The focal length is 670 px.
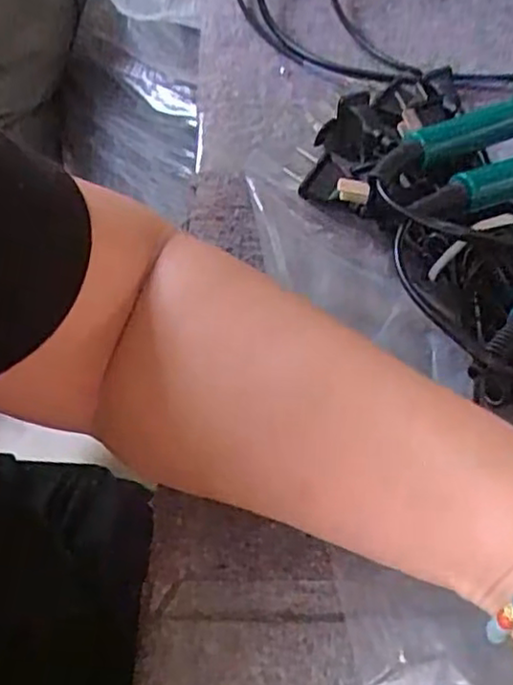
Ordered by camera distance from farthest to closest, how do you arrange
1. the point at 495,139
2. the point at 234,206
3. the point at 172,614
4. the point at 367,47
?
the point at 367,47 > the point at 234,206 > the point at 495,139 > the point at 172,614

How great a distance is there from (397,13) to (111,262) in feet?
0.919

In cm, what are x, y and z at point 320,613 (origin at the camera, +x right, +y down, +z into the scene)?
(2.4, 10.4, 25.6)

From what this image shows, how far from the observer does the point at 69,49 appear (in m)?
0.740

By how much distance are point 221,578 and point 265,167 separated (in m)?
0.204

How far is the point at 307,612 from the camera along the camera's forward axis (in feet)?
0.843

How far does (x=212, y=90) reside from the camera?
15.82 inches

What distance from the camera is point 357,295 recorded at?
322 millimetres

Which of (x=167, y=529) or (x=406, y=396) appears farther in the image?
(x=167, y=529)

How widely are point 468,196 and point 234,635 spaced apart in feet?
0.646

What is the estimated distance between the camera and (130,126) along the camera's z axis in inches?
28.77

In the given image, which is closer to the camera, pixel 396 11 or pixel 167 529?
pixel 167 529

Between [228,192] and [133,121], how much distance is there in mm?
410

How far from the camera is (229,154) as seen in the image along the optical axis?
0.372m

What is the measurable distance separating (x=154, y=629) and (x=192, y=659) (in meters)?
0.020

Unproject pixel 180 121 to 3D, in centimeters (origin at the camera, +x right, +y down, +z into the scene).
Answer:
(-7.3, -21.5, 66.6)

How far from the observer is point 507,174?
282 millimetres

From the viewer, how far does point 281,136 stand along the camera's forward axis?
1.240 ft

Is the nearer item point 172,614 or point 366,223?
point 172,614

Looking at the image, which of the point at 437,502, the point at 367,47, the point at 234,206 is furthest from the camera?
the point at 367,47

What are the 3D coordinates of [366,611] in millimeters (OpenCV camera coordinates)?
(42, 103, 254)

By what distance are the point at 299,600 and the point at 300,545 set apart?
0.021 m

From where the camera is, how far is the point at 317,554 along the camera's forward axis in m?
0.269
